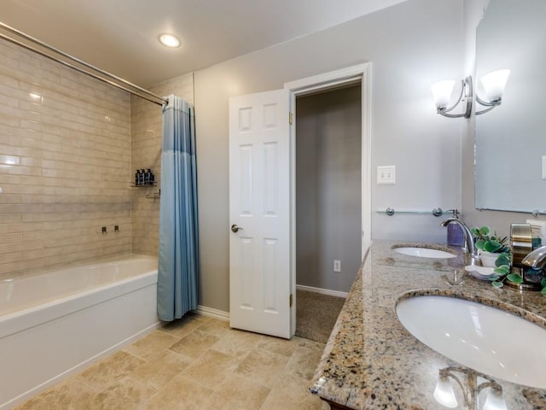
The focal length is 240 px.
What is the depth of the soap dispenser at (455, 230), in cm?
140.8
